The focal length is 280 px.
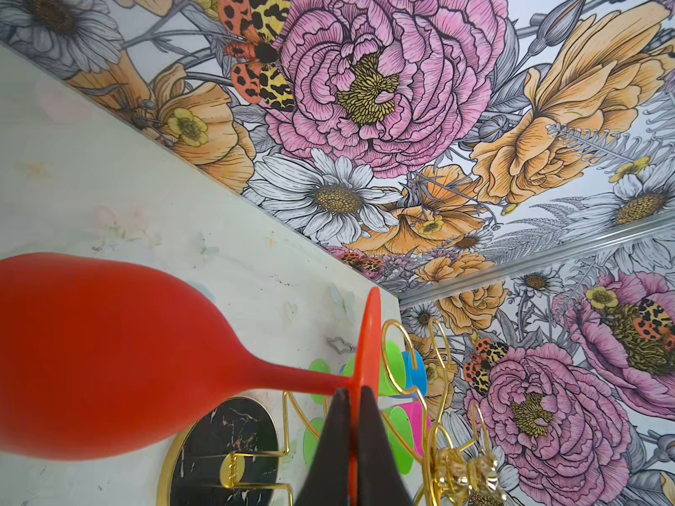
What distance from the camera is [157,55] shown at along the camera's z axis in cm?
37.0

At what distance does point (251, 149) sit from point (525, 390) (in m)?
0.88

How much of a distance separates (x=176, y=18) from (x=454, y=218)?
606 mm

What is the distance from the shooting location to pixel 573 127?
1.543ft

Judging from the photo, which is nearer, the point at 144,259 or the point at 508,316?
the point at 144,259

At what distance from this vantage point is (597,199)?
62.8 cm

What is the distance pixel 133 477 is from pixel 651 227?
44.39 inches

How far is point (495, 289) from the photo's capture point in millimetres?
889

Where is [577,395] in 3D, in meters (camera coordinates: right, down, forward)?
(0.601, 0.332, 0.687)

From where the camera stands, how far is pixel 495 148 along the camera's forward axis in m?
0.50

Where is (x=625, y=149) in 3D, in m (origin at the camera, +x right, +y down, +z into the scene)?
(0.559, -0.187, 0.512)

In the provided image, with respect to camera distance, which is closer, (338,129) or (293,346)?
(338,129)

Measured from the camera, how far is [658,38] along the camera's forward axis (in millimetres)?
356

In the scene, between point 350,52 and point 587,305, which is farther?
point 587,305

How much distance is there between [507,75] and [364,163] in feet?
0.83

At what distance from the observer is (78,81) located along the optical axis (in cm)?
39.6

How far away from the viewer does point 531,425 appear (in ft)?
2.38
